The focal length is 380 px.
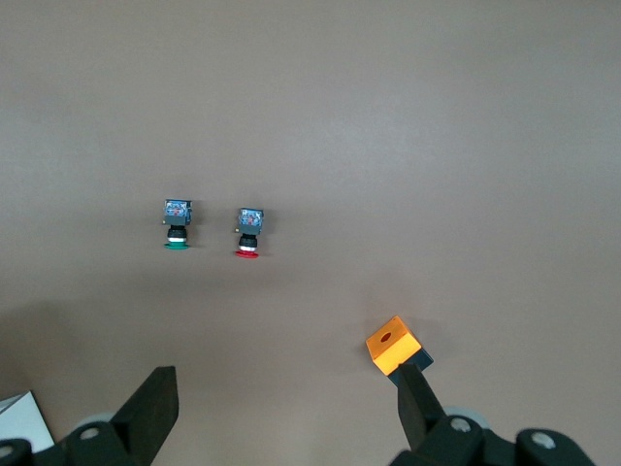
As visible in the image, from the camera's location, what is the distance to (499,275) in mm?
639

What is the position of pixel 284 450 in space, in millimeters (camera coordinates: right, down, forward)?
(-51, 398, 685)

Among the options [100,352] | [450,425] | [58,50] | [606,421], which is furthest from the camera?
[606,421]

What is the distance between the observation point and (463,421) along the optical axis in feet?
0.337

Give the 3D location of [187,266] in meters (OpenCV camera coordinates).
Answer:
(-0.208, 0.053, 0.625)

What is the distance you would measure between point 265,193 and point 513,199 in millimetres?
410

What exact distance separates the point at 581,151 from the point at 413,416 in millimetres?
659

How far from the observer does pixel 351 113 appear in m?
0.591

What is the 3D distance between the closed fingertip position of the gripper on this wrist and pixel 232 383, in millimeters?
553

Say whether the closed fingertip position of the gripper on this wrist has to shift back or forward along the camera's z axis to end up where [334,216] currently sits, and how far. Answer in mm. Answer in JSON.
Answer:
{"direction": "forward", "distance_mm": 453}

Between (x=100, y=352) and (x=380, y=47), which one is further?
(x=100, y=352)

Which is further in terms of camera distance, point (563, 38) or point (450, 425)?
point (563, 38)

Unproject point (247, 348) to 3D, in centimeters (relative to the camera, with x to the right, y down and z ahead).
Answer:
(-11.2, 19.7, 65.0)

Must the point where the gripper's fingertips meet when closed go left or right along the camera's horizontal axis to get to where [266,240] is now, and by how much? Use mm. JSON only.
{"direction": "left", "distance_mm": 66}

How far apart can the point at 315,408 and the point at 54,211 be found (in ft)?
1.821

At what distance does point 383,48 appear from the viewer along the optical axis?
577 mm

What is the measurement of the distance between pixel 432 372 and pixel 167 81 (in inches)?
25.89

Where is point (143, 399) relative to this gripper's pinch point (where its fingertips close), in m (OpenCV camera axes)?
(-0.047, -0.004, -0.037)

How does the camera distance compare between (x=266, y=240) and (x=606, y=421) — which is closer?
(x=266, y=240)

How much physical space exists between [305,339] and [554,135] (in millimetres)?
532

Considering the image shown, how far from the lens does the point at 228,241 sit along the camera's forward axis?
620mm

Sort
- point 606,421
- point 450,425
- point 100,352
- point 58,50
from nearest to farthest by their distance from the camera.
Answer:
point 450,425, point 58,50, point 100,352, point 606,421

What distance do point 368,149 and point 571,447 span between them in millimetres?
542

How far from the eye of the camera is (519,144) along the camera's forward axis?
0.604 meters

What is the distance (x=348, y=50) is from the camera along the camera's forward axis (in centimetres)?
57.6

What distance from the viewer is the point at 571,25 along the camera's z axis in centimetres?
57.7

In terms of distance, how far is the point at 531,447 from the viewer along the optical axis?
9.3cm
